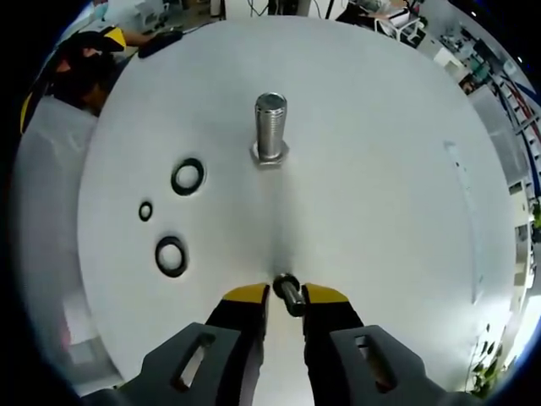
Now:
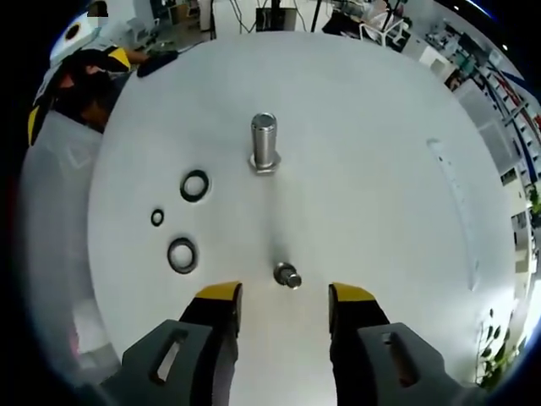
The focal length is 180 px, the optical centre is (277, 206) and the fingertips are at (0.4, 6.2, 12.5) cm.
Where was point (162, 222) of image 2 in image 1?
[150, 216]
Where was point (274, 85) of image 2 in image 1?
[283, 69]
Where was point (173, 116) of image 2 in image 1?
[172, 98]
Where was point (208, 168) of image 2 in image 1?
[204, 157]
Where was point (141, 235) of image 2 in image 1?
[128, 230]
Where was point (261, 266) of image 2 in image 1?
[258, 272]
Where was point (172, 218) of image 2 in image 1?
[162, 213]
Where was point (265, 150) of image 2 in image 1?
[270, 139]
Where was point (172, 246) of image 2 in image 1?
[160, 245]
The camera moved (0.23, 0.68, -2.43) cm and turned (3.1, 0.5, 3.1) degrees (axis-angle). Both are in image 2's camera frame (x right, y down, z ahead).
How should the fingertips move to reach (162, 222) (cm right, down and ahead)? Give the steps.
Match in image 1: (150, 216)
Lens distortion: too large to triangulate
Depth by eye ≈ 15.8 cm
Right of the camera ≈ -12.0 cm
Down from the camera ≈ 1.6 cm
From the fingertips = (right, down, depth) - fingertips = (-12.0, 1.6, 15.8) - (0.4, 6.2, 12.5) = (-12.4, -4.6, 3.3) cm
If I closed now, would that point be between the fingertips? no
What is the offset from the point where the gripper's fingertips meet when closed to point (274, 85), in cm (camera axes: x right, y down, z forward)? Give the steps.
Match in image 1: (283, 69)
Lens distortion: too large to triangulate
Depth by eye ≈ 22.4 cm
Right of the camera ≈ -0.5 cm
Down from the camera ≈ -18.0 cm
From the fingertips = (right, down, depth) - fingertips = (-0.5, -18.0, 22.4) - (0.4, 6.2, 12.5) = (-0.9, -24.2, 9.9) cm
If I closed now, would that point be between the fingertips? no
